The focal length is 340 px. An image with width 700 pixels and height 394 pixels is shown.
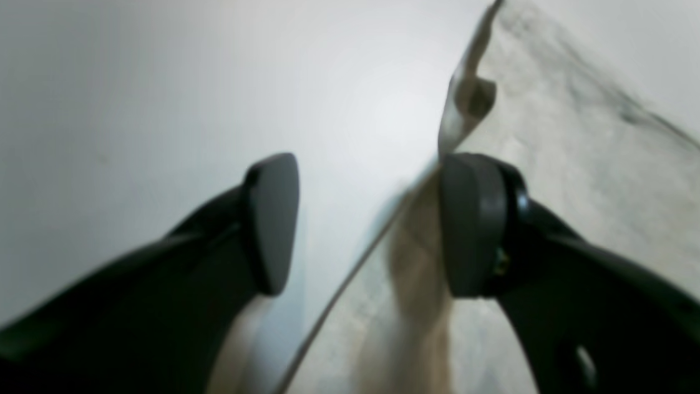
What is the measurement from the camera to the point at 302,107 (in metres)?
0.146

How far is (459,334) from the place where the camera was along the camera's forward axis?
0.132m

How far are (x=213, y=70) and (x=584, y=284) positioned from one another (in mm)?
150

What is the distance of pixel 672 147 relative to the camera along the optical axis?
0.147m

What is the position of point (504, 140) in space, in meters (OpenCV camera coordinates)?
(0.066, -0.024, 0.141)

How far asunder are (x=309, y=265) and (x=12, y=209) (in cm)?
11.8

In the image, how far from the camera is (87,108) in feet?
0.473

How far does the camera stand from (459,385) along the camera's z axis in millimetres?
131

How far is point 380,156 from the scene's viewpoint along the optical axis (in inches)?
5.72

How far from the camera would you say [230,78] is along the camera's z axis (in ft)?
0.479

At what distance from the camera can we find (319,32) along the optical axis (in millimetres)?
149

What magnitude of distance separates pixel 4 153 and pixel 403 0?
177 mm

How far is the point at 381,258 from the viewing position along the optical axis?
0.135m

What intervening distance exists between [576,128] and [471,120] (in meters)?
0.052

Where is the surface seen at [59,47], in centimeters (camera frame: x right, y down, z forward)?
(-12.0, -6.2, 14.6)

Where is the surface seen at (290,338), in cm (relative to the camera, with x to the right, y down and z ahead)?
(-2.4, 5.7, 13.8)

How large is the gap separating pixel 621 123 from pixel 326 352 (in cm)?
16.6

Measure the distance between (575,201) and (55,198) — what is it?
0.216 meters
